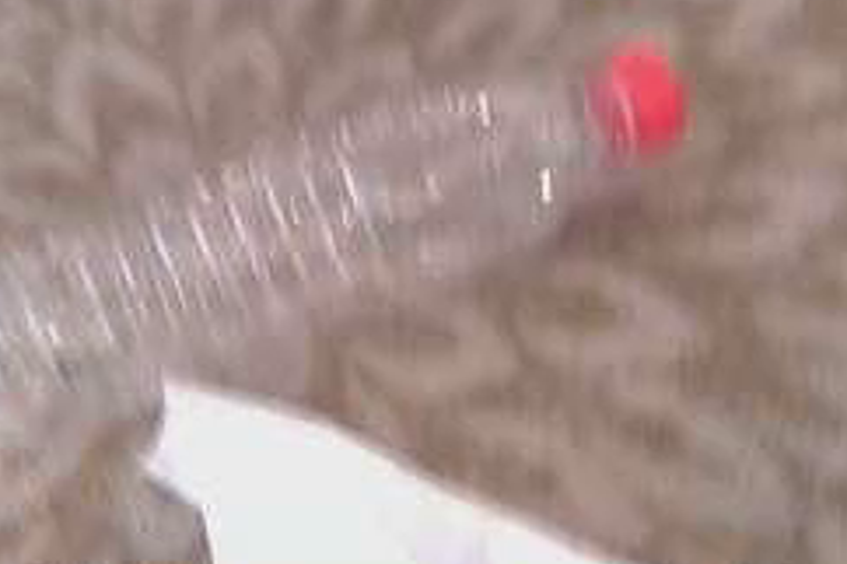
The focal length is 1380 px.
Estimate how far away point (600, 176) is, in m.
0.441
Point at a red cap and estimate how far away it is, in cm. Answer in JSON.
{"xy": [635, 96], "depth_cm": 40.8}
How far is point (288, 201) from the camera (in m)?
0.381
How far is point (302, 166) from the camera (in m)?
0.386
